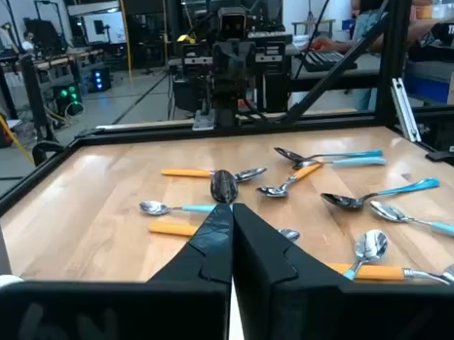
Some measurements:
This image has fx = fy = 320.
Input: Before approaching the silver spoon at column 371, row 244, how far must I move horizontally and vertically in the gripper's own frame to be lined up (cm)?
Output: 16.7 right, 13.0 down
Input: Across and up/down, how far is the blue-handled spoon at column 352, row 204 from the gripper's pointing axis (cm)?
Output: 18.5 right, 12.7 down
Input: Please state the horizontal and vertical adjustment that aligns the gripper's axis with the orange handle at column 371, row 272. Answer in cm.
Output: 15.5 right, 14.3 down
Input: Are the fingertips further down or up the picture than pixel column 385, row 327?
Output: up
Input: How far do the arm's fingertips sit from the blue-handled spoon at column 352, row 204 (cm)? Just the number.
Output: 35.0
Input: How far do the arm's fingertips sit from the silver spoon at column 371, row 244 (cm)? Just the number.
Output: 28.0
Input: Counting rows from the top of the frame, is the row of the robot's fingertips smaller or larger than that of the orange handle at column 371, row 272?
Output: smaller
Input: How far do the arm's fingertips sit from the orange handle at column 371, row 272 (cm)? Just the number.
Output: 26.2
